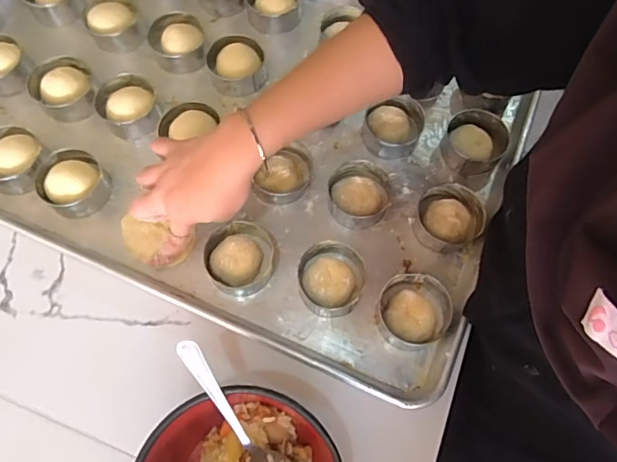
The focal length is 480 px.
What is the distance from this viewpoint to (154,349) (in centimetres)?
42.7

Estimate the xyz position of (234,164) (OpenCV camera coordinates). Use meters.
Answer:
(-0.056, -0.051, 0.367)

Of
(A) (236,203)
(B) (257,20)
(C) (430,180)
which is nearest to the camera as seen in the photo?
(A) (236,203)

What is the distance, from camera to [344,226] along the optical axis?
46.8cm

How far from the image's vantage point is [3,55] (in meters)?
0.50

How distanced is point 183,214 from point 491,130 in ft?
1.04

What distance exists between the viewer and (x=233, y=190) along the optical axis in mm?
375

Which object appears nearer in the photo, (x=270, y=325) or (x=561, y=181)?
(x=561, y=181)

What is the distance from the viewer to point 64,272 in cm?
45.0

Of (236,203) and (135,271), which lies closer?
(236,203)

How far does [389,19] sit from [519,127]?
0.21 meters

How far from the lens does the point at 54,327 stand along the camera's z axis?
17.04 inches

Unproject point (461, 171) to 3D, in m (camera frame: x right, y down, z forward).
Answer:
(0.155, -0.061, 0.480)

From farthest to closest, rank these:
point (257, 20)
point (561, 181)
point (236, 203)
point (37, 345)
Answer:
point (257, 20) > point (37, 345) > point (236, 203) > point (561, 181)

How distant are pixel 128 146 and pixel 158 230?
113 millimetres

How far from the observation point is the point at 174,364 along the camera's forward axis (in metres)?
0.42

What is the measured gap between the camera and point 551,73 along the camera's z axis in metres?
0.34

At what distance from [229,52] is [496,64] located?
0.29m

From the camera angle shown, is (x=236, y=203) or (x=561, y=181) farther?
(x=236, y=203)

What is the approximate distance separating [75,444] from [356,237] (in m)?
0.30

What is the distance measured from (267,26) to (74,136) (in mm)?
245

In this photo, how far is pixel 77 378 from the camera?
1.375 ft

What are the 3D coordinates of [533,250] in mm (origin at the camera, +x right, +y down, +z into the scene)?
(112, 10, 236)
